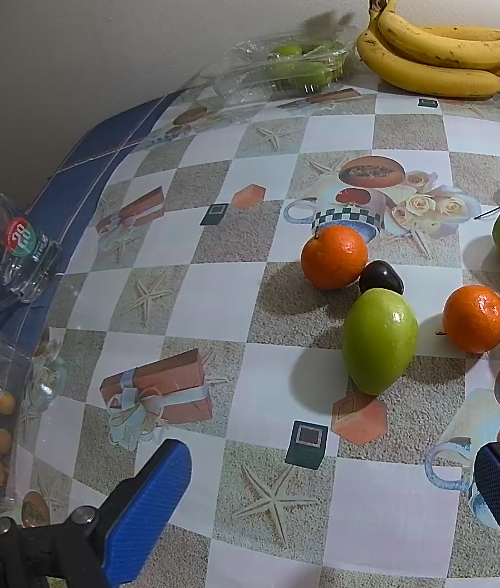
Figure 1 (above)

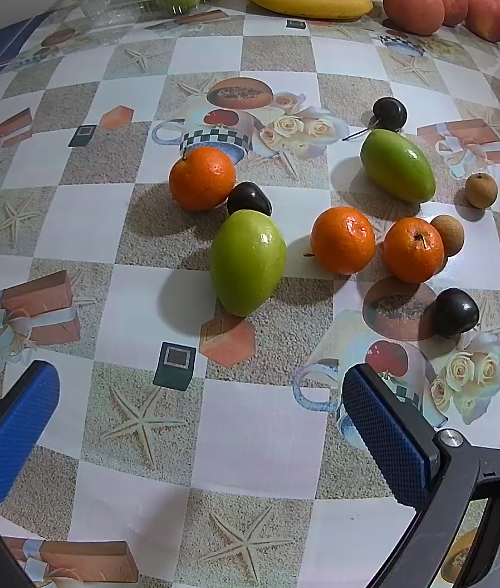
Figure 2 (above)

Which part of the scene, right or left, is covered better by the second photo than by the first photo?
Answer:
Right.
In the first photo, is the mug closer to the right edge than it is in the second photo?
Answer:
Yes.
